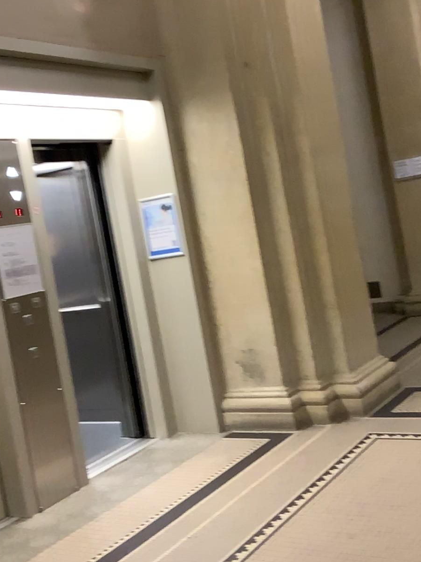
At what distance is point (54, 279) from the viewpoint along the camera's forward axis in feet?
15.7

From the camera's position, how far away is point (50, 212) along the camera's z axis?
478 cm

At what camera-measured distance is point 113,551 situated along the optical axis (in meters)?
3.63

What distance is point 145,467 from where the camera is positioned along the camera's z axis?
4792mm

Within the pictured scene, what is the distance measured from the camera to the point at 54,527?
4.14m

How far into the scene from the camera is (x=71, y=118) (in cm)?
485

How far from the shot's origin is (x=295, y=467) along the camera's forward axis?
4291 millimetres

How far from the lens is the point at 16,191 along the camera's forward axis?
14.8 ft
